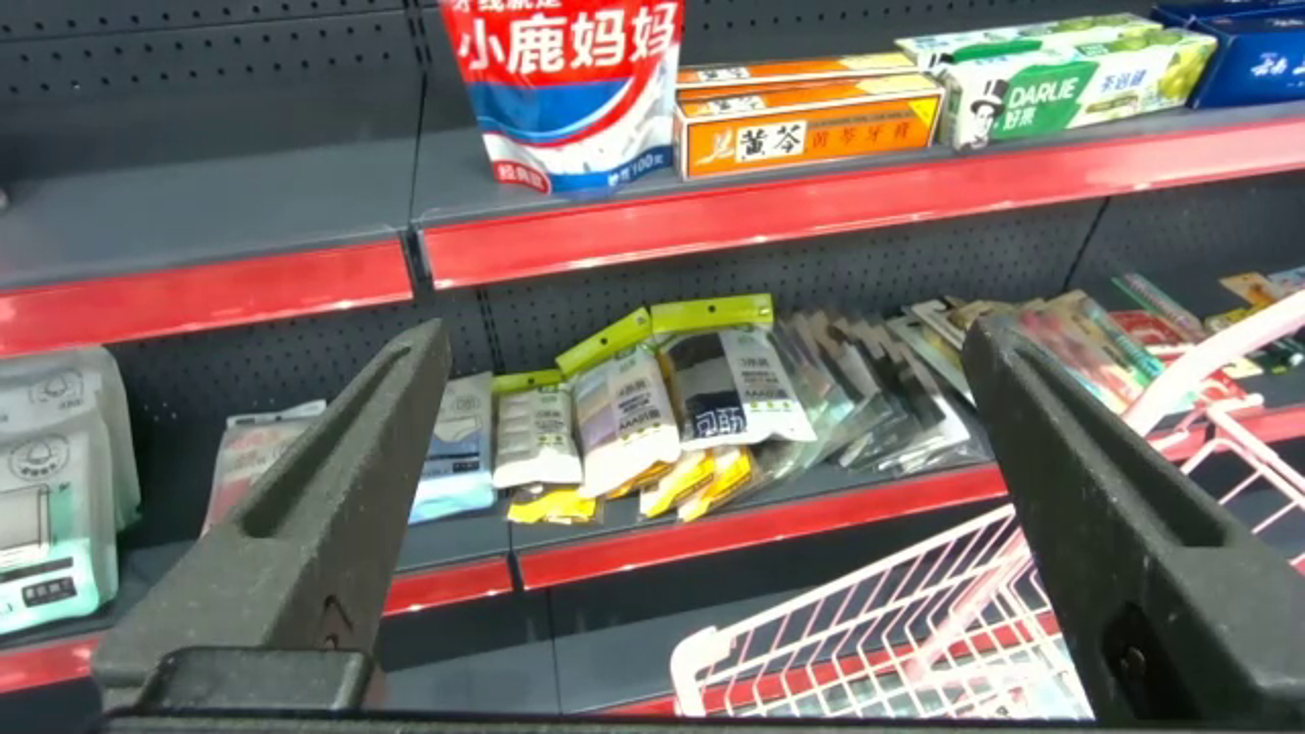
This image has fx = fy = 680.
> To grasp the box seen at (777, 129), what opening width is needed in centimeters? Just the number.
5
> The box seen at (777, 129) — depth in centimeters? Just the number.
45
